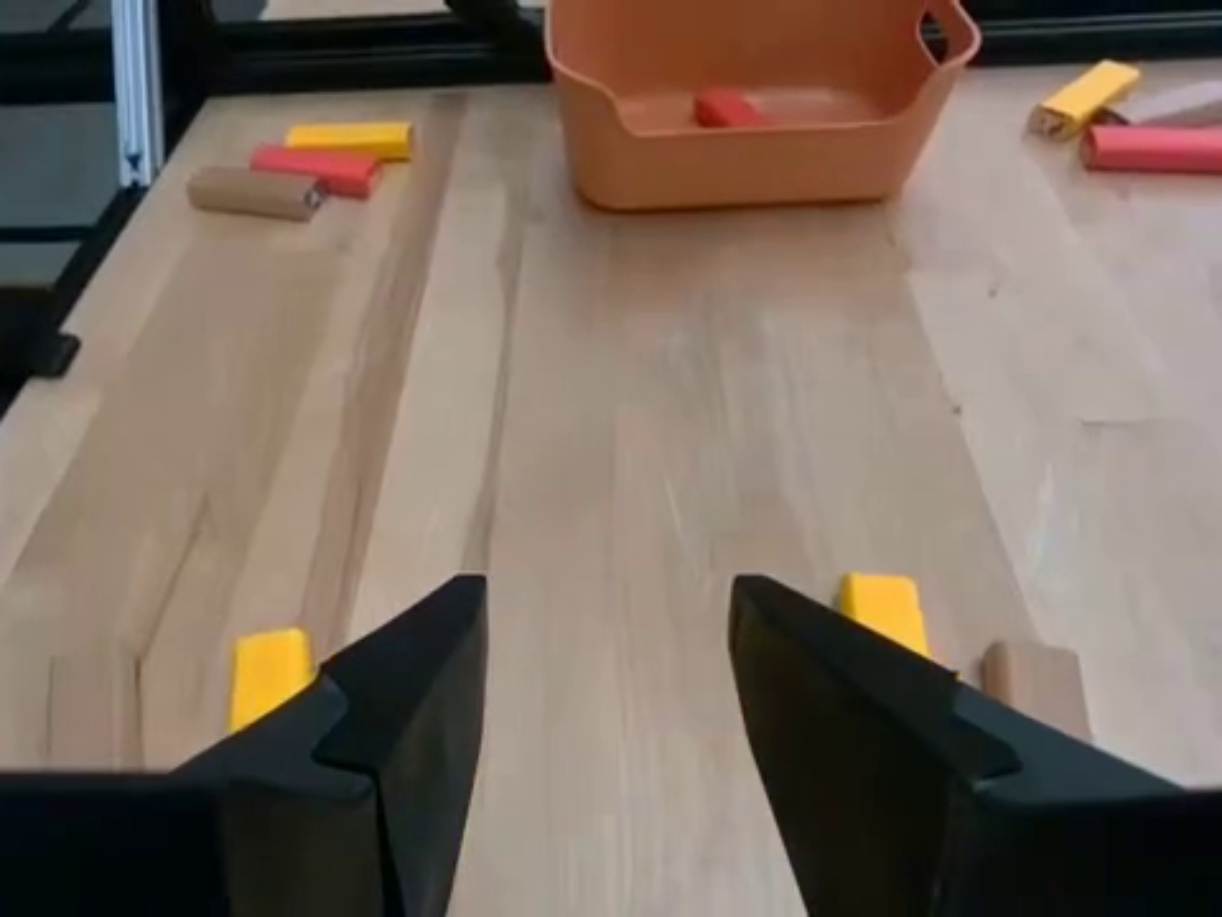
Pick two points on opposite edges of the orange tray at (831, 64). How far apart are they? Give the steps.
Actual size ~ 18.2 cm
Edge pixels: (558, 104), (943, 104)
Size in pixels = 943 - 558 = 385 px
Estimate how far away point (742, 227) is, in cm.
42.7
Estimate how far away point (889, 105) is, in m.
0.464
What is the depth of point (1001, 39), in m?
0.510
